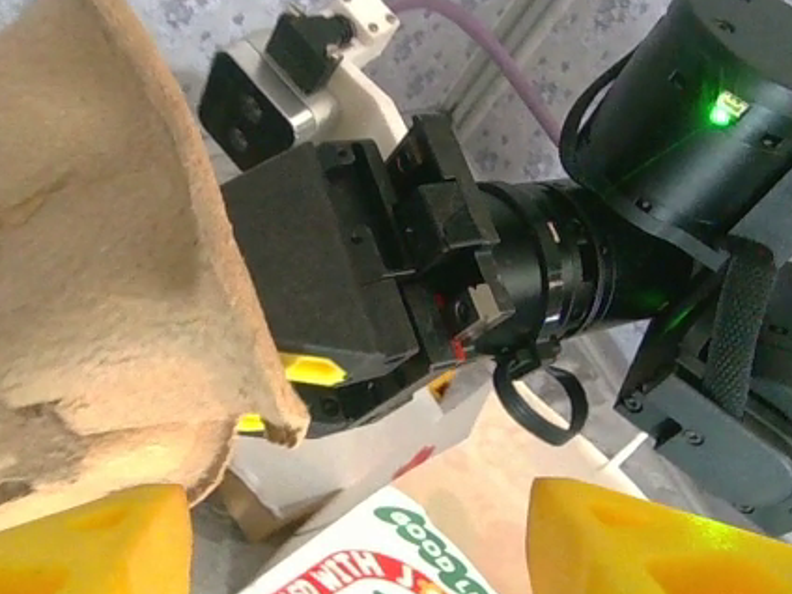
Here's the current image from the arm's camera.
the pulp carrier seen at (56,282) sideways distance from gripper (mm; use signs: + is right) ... -49
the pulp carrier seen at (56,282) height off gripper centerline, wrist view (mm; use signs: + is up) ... 14
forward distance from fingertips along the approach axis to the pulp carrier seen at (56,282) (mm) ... 37
